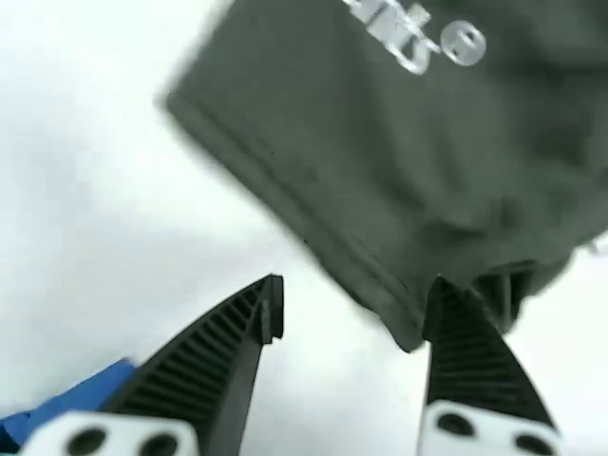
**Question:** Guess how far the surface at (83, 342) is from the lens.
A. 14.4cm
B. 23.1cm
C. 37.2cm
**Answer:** B

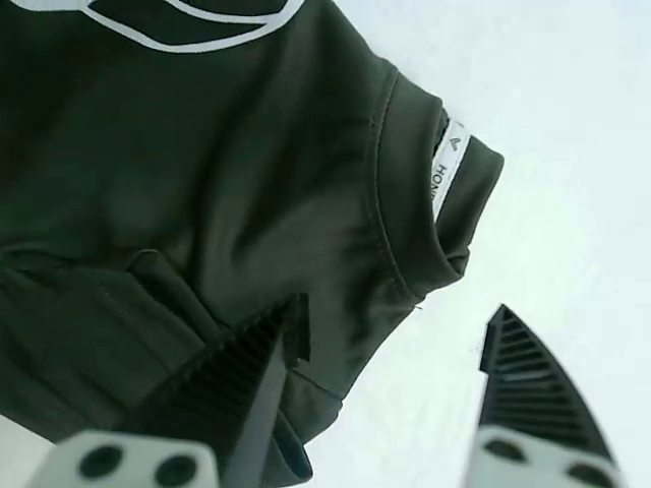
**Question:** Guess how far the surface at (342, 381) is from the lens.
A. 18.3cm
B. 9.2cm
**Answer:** A

